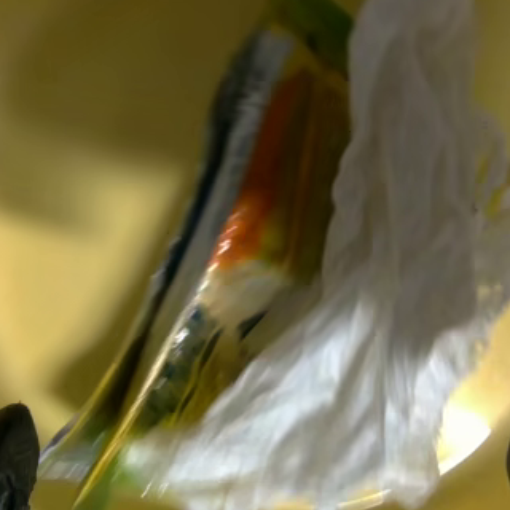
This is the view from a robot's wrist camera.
**The plate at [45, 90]: how far in front of the fingers, along the direction the hand points (inches)? Digits only.**
2.3

**Say the move that gets the fingers lined up with the plate. Answer in inches.**
left: 2.1, up: 2.3

